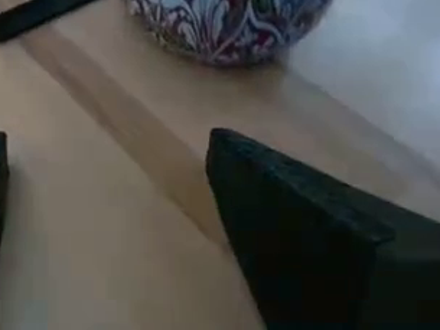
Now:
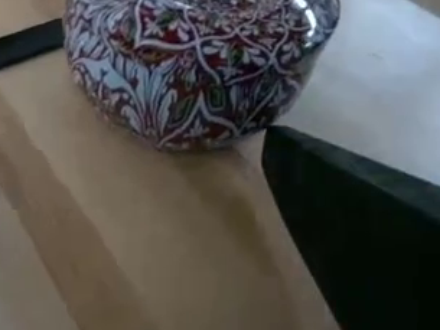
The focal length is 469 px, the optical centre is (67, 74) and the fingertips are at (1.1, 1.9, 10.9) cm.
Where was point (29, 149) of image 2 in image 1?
[99, 75]
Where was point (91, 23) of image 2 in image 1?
out of view
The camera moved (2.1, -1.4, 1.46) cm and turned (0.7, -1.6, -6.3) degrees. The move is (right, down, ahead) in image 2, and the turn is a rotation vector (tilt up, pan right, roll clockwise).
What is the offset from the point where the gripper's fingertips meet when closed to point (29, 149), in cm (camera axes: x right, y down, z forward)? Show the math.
In image 1: (99, 75)
Lens distortion: small
Without the rotation = (99, 75) rotated by (-0.7, 1.6, 6.3) degrees = (112, 85)
Parallax in x = 112 - 29 = 83 px
Pixels from centre = 112 - 67 = 45 px
Depth = (focal length × move right - pixels from centre × move ahead) / parallax = (469 × 2.1 - 45 × 1.46) / 83 = (984.9 - 65.7) / 83 = 919.2 / 83 = 11.1 cm
Right of the camera = (x - centre x) × depth / focal length = (29 - 67) × 11.1 / 469 = -0.9 cm
Down from the camera = (y - centre y) × depth / focal length = (149 - 74) × 11.1 / 469 = 1.8 cm
From the fingertips = (right, down, depth) - fingertips = (-0.9, 1.8, 11.1) - (1.1, 1.9, 10.9) = (-2.0, -0.1, 0.2) cm
Is that point where the fingertips would close? yes
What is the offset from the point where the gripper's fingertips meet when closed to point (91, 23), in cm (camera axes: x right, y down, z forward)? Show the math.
In image 1: out of view, so can't triangulate
Estimated depth ≈ 9.9 cm
Right of the camera = (x - centre x) × depth / focal length = (91 - 67) × 9.9 / 469 = 0.5 cm
Down from the camera = (y - centre y) × depth / focal length = (23 - 74) × 9.9 / 469 = -1.1 cm
From the fingertips = (right, down, depth) - fingertips = (0.5, -1.1, 9.9) - (1.1, 1.9, 10.9) = (-0.6, -3.0, -1.0) cm
Is that point where the fingertips would close? no
